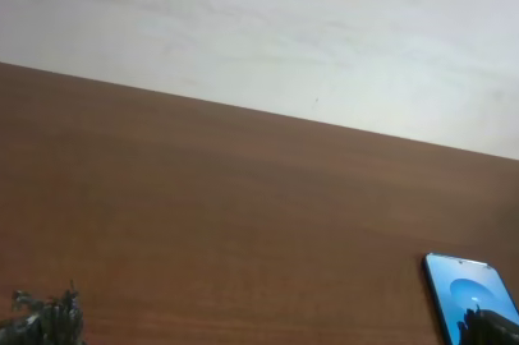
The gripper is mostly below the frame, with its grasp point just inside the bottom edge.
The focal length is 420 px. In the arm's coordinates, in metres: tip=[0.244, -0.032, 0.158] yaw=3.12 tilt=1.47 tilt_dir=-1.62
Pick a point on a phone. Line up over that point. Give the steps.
Phone: at (465, 284)
Going straight down, the gripper lands: below the image
Gap right in the image ≈ 0.210 m
Gap up in the image ≈ 0.210 m
Image right, in the arm's axes = (cos(yaw), sin(yaw)) = (cos(3.12), sin(3.12)) = (-1.000, 0.022)
Image up, in the arm's axes = (-sin(yaw), cos(yaw)) = (-0.022, -1.000)
Move = gap right * image right + gap up * image up = 0.210 * (-1.000, 0.022) + 0.210 * (-0.022, -1.000) = (-0.215, -0.205) m
New position = tip + move = (0.244, -0.032) + (-0.215, -0.205) = (0.029, -0.237) m
Distance to move = sqrt((-0.215)^2 + (-0.205)^2) = 0.297 m
Lined up already (within 0.02 m)? 0.297 >= 0.02, so no
